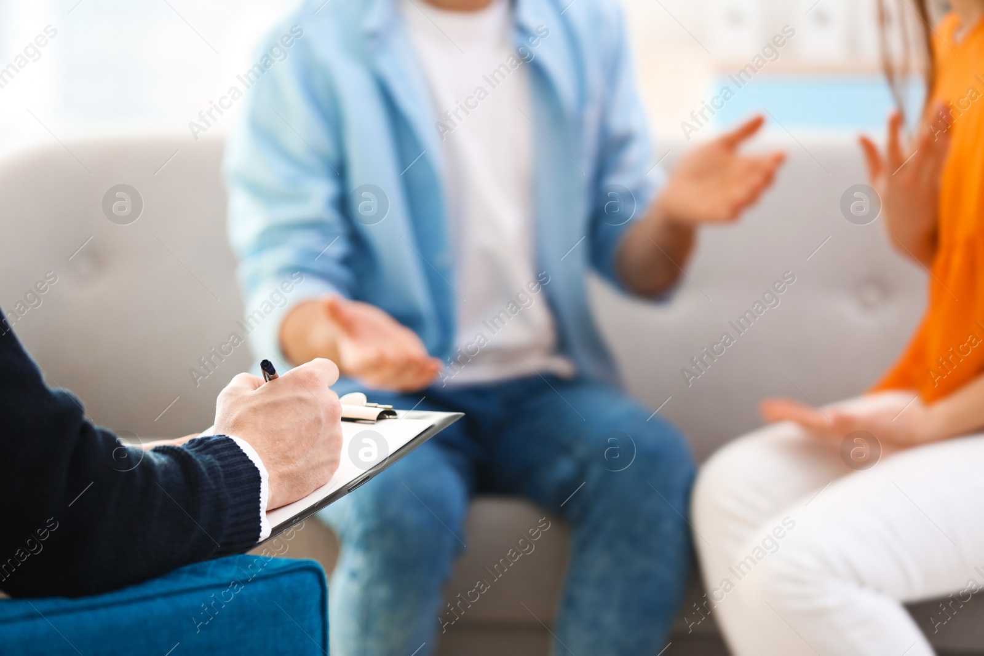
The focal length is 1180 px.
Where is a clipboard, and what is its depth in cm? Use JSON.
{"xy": [363, 459], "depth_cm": 98.2}
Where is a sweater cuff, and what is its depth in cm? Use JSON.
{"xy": [234, 490], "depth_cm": 93.2}
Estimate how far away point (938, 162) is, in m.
1.431
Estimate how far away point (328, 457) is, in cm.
96.7
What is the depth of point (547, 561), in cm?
144.3
